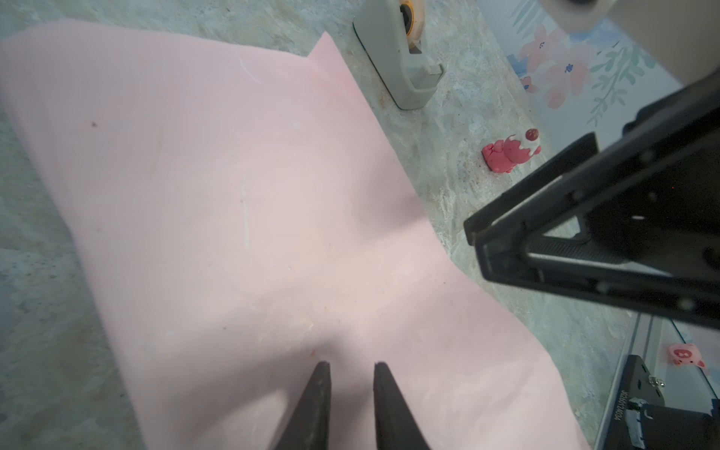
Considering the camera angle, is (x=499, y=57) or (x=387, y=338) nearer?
(x=387, y=338)

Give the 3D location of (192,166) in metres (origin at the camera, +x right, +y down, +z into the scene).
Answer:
(-0.060, -0.022, 0.093)

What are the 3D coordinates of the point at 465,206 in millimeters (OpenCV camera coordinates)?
(128, -24, 292)

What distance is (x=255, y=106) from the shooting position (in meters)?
0.116

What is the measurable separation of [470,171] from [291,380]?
30.7 cm

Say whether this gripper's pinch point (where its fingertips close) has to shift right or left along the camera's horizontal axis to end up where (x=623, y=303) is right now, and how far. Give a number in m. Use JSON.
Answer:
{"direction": "right", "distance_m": 0.084}

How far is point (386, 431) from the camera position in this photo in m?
0.065

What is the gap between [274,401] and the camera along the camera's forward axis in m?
0.083

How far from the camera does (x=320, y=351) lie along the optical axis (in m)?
0.097

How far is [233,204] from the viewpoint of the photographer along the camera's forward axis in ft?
0.317

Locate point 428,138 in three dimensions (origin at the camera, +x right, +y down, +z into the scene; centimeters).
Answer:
(8.7, -10.0, 29.8)

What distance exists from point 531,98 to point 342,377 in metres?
0.653

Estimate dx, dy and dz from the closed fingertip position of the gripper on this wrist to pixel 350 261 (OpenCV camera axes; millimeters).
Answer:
(-2, -36, 24)

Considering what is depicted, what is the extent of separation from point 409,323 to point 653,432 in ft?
1.302

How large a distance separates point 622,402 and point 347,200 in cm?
43.5

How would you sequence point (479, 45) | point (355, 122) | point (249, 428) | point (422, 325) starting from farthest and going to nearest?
point (479, 45), point (355, 122), point (422, 325), point (249, 428)

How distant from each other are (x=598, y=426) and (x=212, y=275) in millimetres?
432

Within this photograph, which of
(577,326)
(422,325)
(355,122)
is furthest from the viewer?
(577,326)

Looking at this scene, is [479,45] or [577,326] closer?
[577,326]

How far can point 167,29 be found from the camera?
0.188 metres

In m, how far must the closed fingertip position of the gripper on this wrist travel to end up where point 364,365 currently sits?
0.011

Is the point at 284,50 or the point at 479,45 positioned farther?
the point at 479,45

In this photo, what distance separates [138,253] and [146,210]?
1.4cm

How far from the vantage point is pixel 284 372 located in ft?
0.287

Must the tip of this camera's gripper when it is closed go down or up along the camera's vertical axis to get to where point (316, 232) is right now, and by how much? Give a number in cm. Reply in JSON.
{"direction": "up", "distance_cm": 4.9}

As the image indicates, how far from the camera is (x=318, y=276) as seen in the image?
0.354 feet

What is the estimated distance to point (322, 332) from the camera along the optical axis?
10.1 cm
